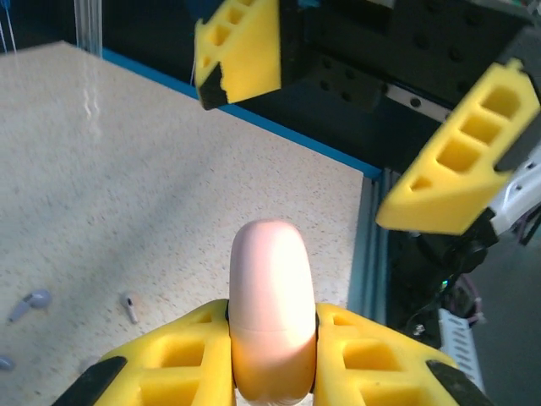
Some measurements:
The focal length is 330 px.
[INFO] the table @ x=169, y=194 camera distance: 45.7 centimeters
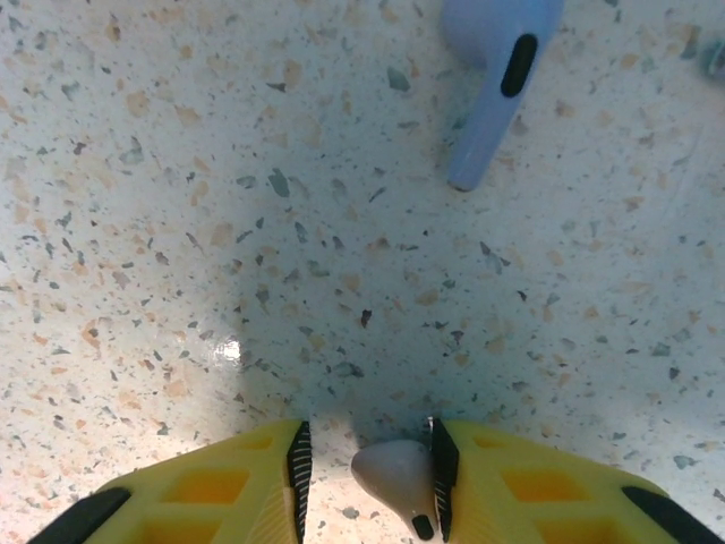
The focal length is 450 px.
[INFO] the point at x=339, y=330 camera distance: 8.6 centimeters
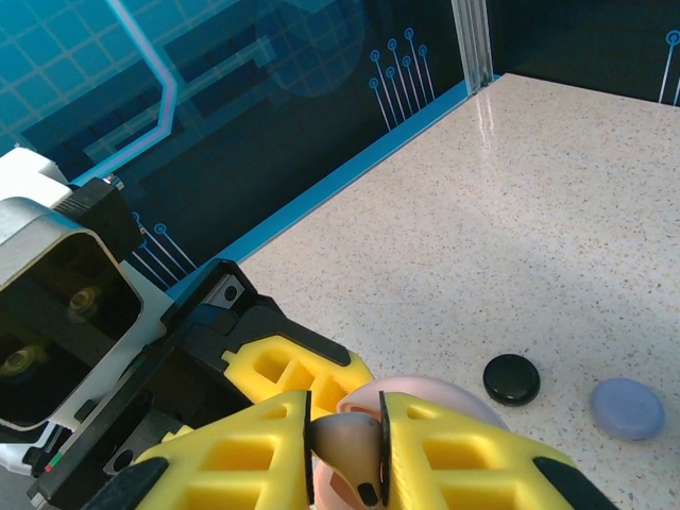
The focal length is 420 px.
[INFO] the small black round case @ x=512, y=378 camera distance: 37.2 centimeters
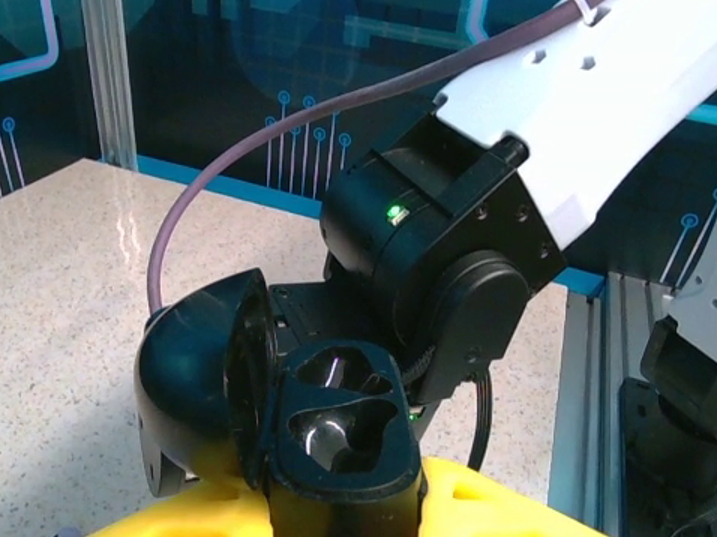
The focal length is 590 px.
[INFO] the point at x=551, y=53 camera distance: 20.2 centimeters
